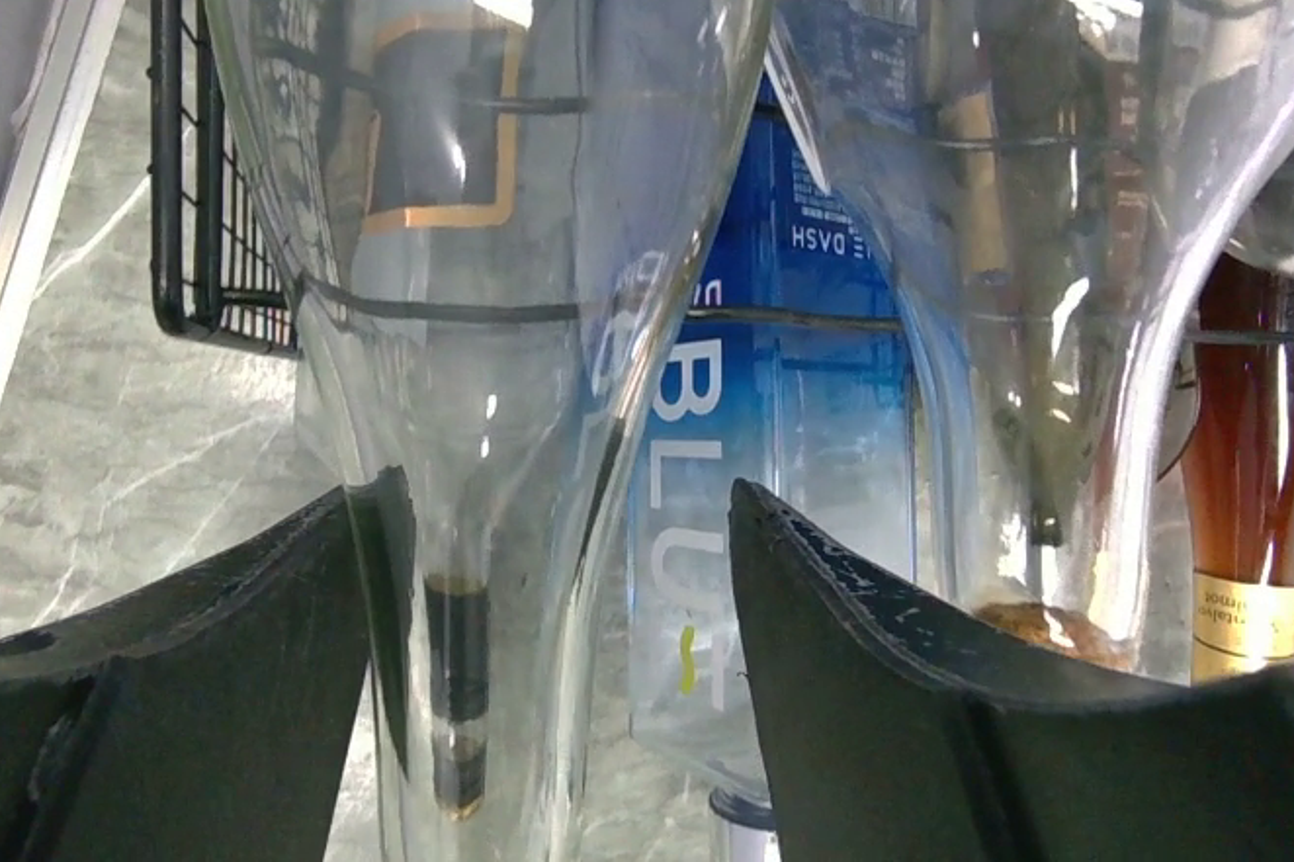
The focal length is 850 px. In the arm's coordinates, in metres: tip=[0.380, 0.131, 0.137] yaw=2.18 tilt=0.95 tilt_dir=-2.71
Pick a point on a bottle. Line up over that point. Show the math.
Bottle: at (1261, 348)
Spot straight below the gripper: (559, 497)
Gap right in the image ≈ 0.242 m
Gap up in the image ≈ 0.040 m
Image right, in the arm's axes = (cos(yaw), sin(yaw)) = (cos(2.18), sin(2.18)) = (-0.572, 0.820)
Image up, in the arm's axes = (-sin(yaw), cos(yaw)) = (-0.820, -0.572)
Move = gap right * image right + gap up * image up = 0.242 * (-0.572, 0.820) + 0.040 * (-0.820, -0.572) = (-0.171, 0.176) m
Target = tip + move = (0.380, 0.131) + (-0.171, 0.176) = (0.209, 0.307) m
Distance to move = sqrt((-0.171)^2 + 0.176^2) = 0.245 m
Lined up already (within 0.02 m)? 0.245 >= 0.02, so no
